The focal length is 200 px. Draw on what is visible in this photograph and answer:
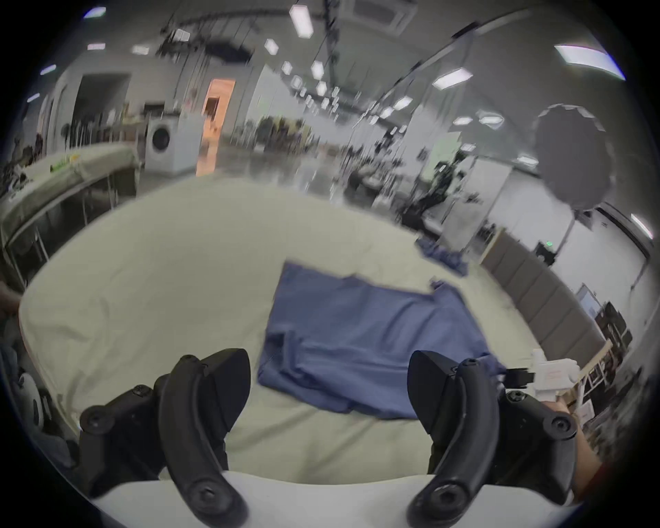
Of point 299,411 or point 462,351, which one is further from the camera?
point 462,351

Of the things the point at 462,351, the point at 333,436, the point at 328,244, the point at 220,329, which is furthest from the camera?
the point at 328,244

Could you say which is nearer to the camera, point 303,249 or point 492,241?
point 303,249

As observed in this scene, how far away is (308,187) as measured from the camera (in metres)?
2.951

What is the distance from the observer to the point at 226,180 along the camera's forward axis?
754 mm

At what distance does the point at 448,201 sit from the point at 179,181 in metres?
4.119

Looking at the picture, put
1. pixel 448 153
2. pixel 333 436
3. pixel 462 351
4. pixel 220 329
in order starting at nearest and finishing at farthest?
pixel 333 436, pixel 220 329, pixel 462 351, pixel 448 153

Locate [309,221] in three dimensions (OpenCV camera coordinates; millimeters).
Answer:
(-72, -152, 677)

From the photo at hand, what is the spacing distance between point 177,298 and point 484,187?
3702mm

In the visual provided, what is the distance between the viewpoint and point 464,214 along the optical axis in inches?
109.63

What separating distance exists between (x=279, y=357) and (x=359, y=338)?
15.2 centimetres

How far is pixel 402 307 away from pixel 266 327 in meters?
0.330

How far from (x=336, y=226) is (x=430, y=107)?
6609 millimetres

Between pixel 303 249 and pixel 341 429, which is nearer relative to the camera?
pixel 341 429

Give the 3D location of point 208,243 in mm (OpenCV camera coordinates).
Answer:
(-278, -48, 393)

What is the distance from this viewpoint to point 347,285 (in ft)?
1.487

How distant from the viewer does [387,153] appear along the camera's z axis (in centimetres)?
352.4

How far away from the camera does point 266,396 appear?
204mm

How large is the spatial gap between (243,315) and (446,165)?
9.934 ft

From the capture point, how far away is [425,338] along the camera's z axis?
401mm

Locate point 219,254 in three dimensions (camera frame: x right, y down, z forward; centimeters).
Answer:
(-23.9, -2.2, 37.9)

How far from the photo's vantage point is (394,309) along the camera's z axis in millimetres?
443

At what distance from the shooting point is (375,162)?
3.664 meters
